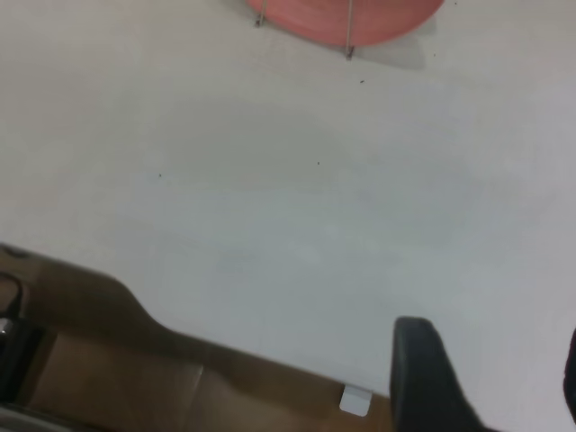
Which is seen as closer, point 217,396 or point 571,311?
point 571,311

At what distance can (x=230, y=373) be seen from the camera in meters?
1.252

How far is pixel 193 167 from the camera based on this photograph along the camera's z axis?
0.436m

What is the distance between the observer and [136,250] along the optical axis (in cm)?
41.3

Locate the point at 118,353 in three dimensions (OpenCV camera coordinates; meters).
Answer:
(-0.376, 0.303, 1.256)

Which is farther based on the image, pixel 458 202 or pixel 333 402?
pixel 333 402

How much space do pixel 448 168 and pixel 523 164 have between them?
0.062 meters

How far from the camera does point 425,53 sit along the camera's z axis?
47.9cm

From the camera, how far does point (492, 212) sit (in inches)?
17.12

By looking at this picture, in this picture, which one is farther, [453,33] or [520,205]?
[453,33]

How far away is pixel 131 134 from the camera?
1.452 ft

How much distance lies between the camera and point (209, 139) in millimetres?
444

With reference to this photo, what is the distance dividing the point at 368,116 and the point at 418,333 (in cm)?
36.3

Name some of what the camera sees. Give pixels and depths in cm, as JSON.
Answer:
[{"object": "plate", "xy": [343, 18], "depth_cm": 46.8}]

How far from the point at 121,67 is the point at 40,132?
0.281 ft

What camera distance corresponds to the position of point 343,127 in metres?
0.453

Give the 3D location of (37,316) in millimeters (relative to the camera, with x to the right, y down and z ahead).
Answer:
(-568, 222, 1276)

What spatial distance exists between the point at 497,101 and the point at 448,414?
0.431 meters
